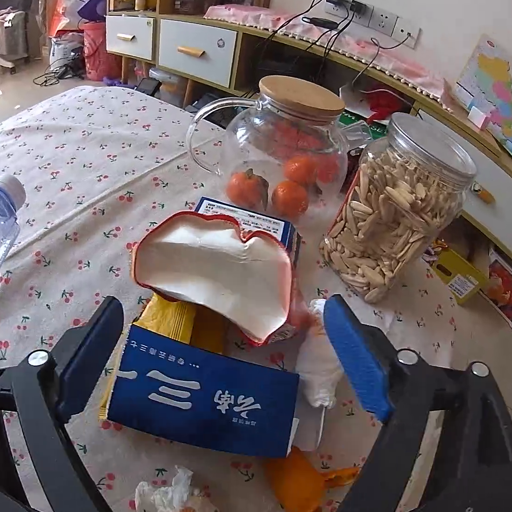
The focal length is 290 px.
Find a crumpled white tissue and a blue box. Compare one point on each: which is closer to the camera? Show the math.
Crumpled white tissue: at (319, 363), depth ≈ 16.3 cm
Blue box: at (249, 219), depth ≈ 26.4 cm
Compare the depths: 16.3 < 26.4
Closer to the camera: crumpled white tissue
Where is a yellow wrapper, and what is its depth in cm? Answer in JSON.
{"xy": [170, 316], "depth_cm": 19.1}
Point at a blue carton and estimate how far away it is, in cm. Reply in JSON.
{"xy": [207, 395], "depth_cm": 13.1}
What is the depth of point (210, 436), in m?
0.12
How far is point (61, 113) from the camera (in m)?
0.41
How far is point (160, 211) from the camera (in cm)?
28.5
